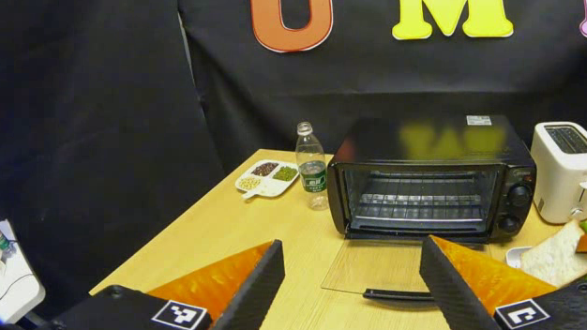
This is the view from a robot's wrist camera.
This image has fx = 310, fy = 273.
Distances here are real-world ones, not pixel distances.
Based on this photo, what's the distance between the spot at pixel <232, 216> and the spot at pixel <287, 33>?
It comes to 59.2 cm.

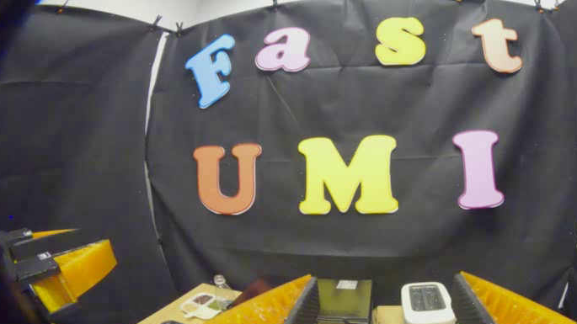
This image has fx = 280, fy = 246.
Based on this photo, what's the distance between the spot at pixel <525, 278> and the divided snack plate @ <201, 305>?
It comes to 122.8 cm.

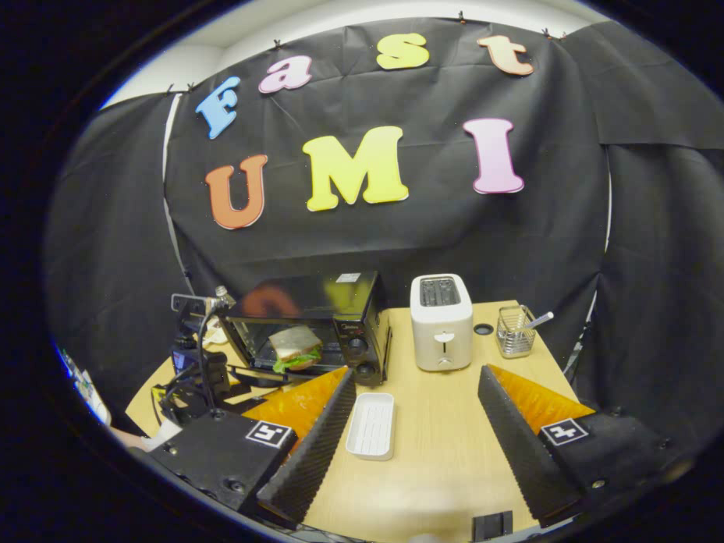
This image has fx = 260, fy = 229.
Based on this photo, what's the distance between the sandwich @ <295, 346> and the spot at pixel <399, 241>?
It comes to 48.4 cm.

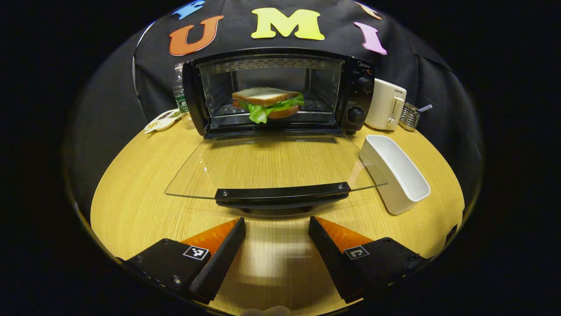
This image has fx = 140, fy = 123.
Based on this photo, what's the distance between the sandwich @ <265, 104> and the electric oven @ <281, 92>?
It comes to 4.9 cm.

